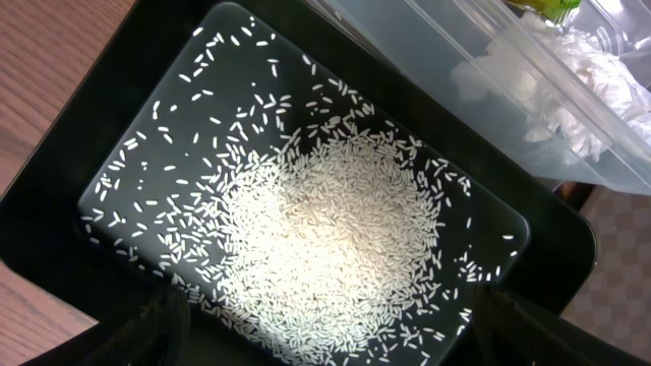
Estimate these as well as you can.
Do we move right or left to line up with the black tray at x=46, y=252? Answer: left
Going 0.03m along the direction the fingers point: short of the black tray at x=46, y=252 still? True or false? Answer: true
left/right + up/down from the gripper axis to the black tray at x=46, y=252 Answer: left: 0.149m, down: 0.037m
